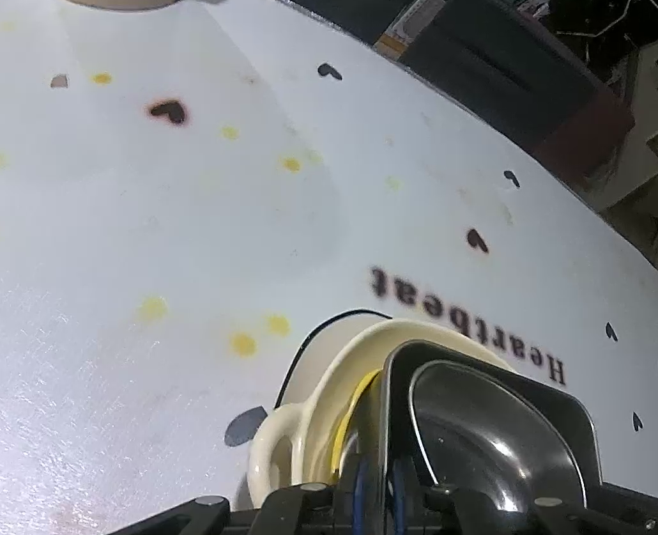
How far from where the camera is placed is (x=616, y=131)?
182.6cm

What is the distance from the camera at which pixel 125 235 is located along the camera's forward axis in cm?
25.7

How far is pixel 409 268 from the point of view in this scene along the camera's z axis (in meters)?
0.359

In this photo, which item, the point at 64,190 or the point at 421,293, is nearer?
the point at 64,190

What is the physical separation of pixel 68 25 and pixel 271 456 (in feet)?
1.247

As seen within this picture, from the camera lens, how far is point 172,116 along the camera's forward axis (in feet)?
1.063

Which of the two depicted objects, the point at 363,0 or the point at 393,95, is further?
the point at 363,0

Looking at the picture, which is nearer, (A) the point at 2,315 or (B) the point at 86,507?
(B) the point at 86,507

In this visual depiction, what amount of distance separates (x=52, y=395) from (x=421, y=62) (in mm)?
867

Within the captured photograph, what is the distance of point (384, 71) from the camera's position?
0.523 metres

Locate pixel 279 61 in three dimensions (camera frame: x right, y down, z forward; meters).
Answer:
(-0.050, -0.198, 0.427)

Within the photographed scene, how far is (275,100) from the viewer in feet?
1.283

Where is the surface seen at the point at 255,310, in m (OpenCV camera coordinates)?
(-0.042, 0.024, 0.275)

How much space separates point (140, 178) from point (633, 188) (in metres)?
2.626

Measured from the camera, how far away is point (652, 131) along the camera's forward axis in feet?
6.243

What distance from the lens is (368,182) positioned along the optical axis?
0.391 meters

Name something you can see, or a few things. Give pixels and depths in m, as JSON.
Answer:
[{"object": "cream bowl", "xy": [320, 394], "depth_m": 0.188}]

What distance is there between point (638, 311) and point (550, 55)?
20.95 inches
